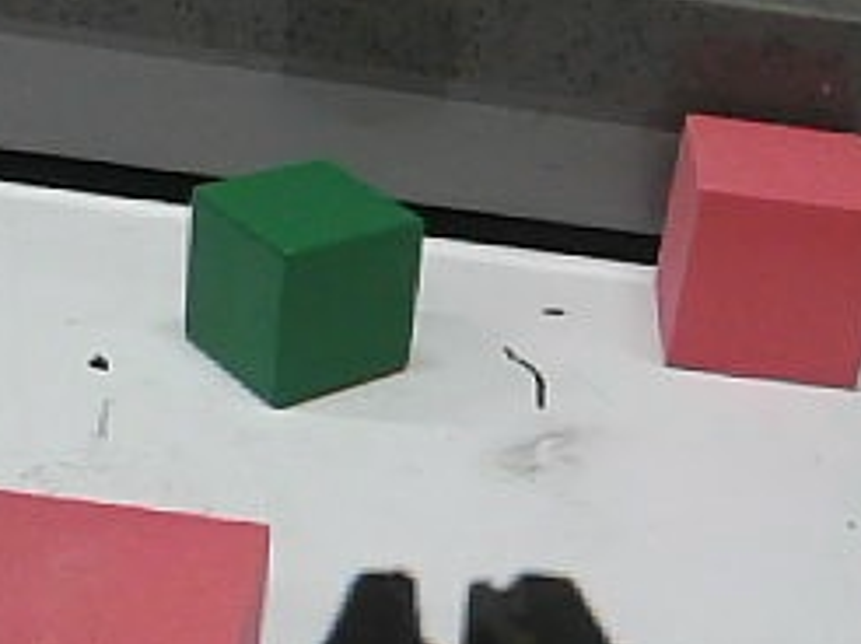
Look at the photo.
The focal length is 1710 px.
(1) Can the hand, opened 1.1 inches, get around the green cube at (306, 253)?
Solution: no
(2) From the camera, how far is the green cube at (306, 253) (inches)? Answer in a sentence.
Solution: The green cube at (306, 253) lies at roughly 18.0 inches from the camera.
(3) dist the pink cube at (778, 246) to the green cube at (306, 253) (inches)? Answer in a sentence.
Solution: The Euclidean distance from the pink cube at (778, 246) to the green cube at (306, 253) measures 5.6 inches.
